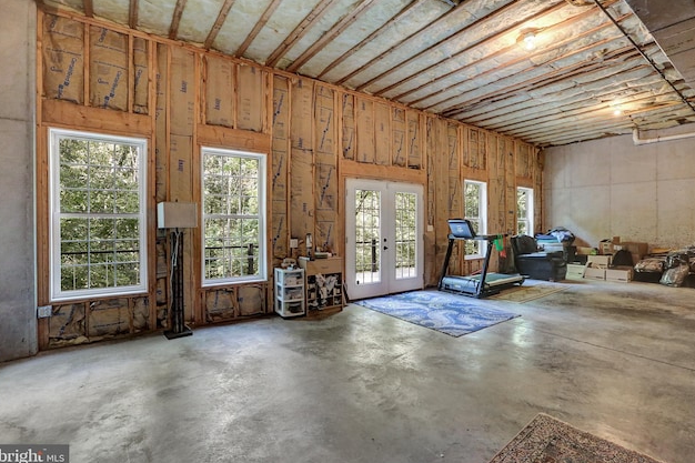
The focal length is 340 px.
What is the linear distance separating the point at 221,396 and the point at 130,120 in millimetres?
3394

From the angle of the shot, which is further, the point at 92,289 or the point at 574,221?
the point at 574,221

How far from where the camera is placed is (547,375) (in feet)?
9.83

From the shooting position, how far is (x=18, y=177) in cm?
339

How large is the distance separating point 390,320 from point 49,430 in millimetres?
3619

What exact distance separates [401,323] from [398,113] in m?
4.02

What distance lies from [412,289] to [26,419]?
5.64m

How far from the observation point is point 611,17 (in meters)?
3.76

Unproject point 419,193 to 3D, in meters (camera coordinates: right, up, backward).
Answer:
(1.44, 0.76, -6.86)

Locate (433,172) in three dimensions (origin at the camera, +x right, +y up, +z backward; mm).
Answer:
(1800, 1231, -7148)

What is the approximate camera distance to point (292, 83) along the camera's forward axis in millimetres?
5281

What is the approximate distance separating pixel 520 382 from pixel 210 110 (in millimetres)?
4740

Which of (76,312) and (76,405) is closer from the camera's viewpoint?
(76,405)

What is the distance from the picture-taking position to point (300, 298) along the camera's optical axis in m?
4.94

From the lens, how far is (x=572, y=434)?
214 cm

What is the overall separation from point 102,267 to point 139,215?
72 centimetres

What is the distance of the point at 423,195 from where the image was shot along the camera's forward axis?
22.7 ft

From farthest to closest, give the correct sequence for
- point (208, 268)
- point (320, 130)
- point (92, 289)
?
1. point (320, 130)
2. point (208, 268)
3. point (92, 289)

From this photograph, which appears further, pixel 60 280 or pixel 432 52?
pixel 432 52

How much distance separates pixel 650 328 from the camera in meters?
4.31

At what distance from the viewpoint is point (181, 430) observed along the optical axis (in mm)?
2219

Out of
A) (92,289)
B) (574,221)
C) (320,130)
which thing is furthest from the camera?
(574,221)

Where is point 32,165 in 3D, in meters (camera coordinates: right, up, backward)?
(-3.21, 0.67, -3.49)
